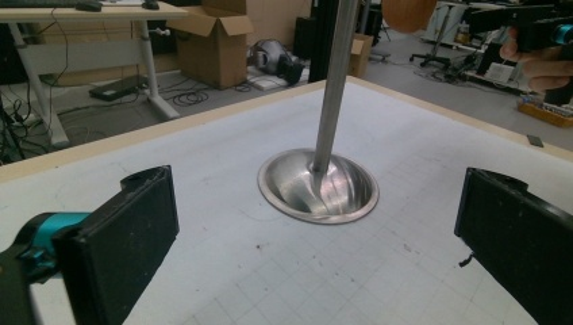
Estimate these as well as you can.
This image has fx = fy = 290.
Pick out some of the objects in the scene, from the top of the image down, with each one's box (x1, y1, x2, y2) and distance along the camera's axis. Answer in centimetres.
- cardboard box: [166, 0, 253, 89]; 211.5 cm
- metal rod: [312, 0, 358, 173]; 27.2 cm
- white desk: [0, 3, 186, 148]; 145.7 cm
- office chair: [409, 4, 454, 69]; 353.4 cm
- white desk: [0, 79, 573, 325]; 26.3 cm
- metal bowl: [258, 149, 378, 223]; 34.8 cm

